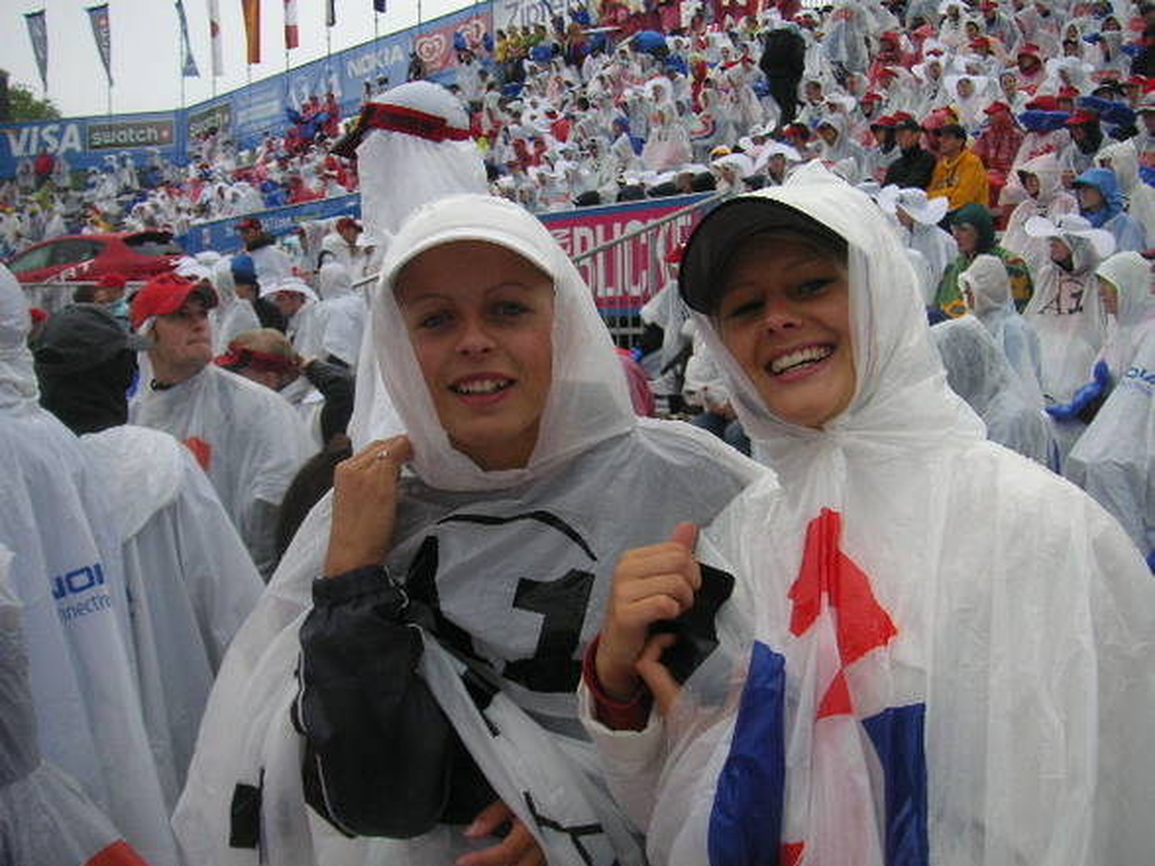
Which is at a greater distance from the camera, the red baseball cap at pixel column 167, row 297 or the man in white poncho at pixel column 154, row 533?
red baseball cap
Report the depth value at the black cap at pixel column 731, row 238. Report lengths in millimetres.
1980
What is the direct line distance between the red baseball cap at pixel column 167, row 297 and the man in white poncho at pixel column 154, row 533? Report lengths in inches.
32.5
